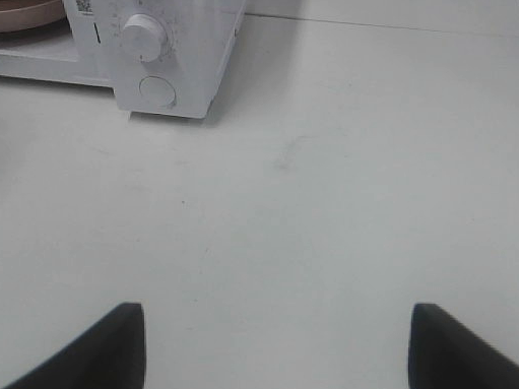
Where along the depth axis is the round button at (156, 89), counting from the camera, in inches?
Estimated at 19.8 inches.
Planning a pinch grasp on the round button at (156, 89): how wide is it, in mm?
About 37 millimeters, judging by the image.
